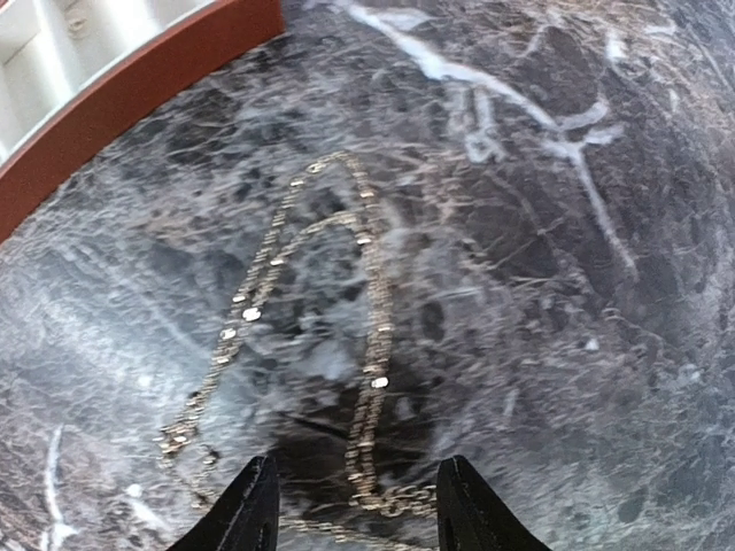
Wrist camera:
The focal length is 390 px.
1. How long would a straight line from pixel 90,224 to pixel 109,457 be in metres? Use a full sentence.
In the real scene, pixel 90,224 and pixel 109,457 are separated by 0.070 m, point to point.
2. How long would a straight line from pixel 418,178 to pixel 72,423 be in metres? Use a full sentence.
In the real scene, pixel 418,178 and pixel 72,423 are separated by 0.124 m, point to point.
3. How long would a straight line from pixel 78,336 to pixel 657,328 be in metres? Use a full sentence.
In the real scene, pixel 78,336 and pixel 657,328 are separated by 0.181 m, point to point.
4. How far from the camera would you say pixel 109,457 is in metres? Tell me briefly.
In camera coordinates, pixel 109,457 has a depth of 0.095 m.
5. Looking at this photo, what's the depth of pixel 78,336 in metres? Tell me briefly.
By my estimate, pixel 78,336 is 0.093 m from the camera.
6. the depth at pixel 55,290 in metres? Tell me briefly.
From the lens, pixel 55,290 is about 0.091 m away.
